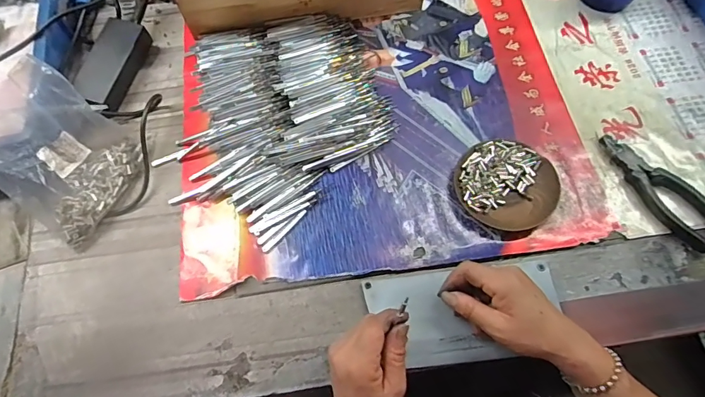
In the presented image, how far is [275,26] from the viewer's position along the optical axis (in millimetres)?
593

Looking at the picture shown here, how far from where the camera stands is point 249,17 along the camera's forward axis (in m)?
0.573

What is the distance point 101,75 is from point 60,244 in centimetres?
22.7

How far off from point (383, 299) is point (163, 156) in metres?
0.336

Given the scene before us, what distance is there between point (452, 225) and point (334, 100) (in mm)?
212

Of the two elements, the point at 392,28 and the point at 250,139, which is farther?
the point at 392,28

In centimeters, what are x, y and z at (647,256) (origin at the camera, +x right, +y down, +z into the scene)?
(32.5, 6.4, 49.0)

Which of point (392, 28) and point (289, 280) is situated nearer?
point (289, 280)

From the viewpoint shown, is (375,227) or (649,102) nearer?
(375,227)

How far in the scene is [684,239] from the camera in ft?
1.615

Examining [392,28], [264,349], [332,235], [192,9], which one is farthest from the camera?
[392,28]

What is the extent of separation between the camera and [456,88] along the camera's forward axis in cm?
57.3

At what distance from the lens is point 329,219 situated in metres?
0.506

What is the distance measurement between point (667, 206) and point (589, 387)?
24.2 centimetres

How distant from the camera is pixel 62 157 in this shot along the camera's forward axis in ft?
1.560

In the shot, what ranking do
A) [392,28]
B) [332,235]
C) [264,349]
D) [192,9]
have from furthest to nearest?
[392,28] → [192,9] → [332,235] → [264,349]

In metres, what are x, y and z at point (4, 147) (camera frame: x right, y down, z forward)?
(-0.385, -0.056, 0.448)

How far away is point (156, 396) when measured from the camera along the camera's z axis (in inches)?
16.98

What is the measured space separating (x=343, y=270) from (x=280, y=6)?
1.203 ft

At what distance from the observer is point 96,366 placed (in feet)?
1.459

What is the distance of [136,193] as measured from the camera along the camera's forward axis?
0.517m

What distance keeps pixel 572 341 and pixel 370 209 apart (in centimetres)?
24.0

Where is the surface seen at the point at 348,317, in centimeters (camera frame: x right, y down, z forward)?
(-0.5, 12.9, 46.3)
